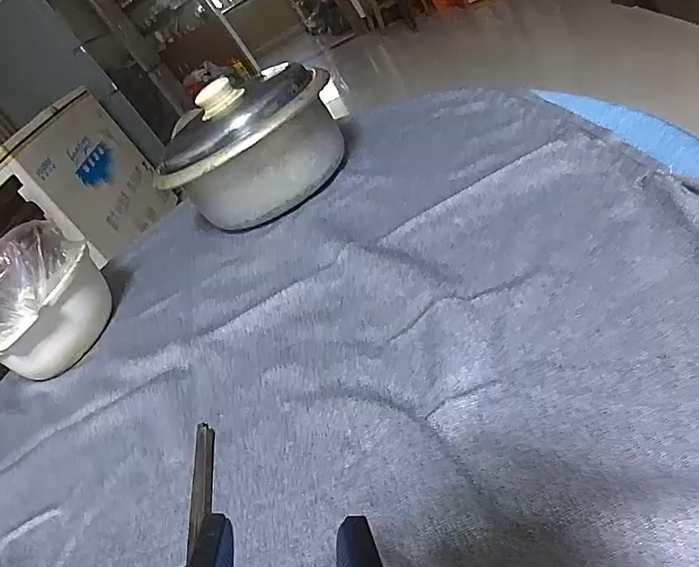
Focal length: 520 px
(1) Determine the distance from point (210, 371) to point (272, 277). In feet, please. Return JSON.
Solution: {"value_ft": 0.3}
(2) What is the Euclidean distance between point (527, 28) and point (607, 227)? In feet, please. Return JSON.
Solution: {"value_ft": 9.3}
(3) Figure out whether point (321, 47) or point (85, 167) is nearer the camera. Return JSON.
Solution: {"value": "point (85, 167)"}
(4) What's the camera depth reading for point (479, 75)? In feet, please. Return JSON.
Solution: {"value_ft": 7.5}
